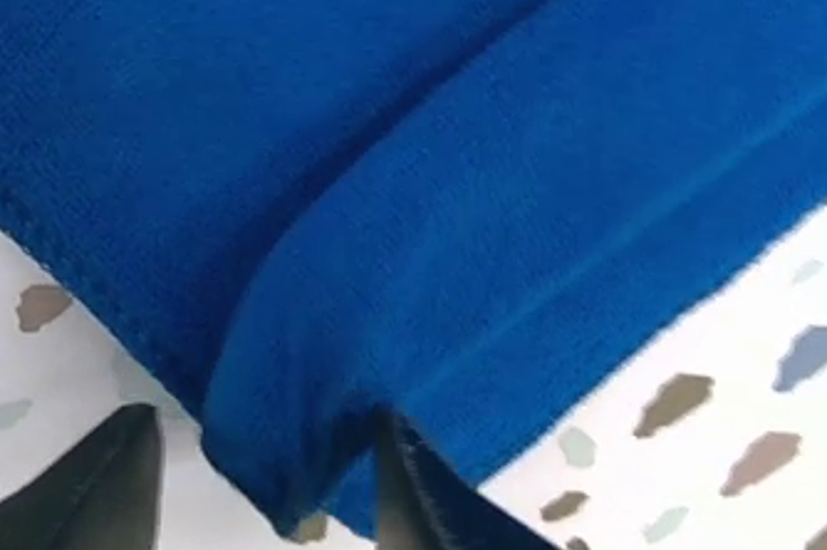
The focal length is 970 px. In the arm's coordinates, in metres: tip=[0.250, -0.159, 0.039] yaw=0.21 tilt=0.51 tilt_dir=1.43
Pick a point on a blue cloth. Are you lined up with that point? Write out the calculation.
Blue cloth: at (389, 23)
Where the gripper would land: (262, 425)
Error right in the image: about 0.021 m
Error up in the image: about 0.058 m
Image right, in the arm's axes = (cos(yaw), sin(yaw)) = (cos(0.21), sin(0.21)) = (0.978, 0.208)
Image up, in the arm's axes = (-sin(yaw), cos(yaw)) = (-0.208, 0.978)
Move = error right * image right + error up * image up = 0.021 * (0.978, 0.208) + 0.058 * (-0.208, 0.978) = (0.008, 0.061) m
New position = tip + move = (0.250, -0.159) + (0.008, 0.061) = (0.258, -0.098) m
Distance to move = sqrt(0.008^2 + 0.061^2) = 0.062 m
Lined up (within 0.02 m)? 0.062 >= 0.02, so no
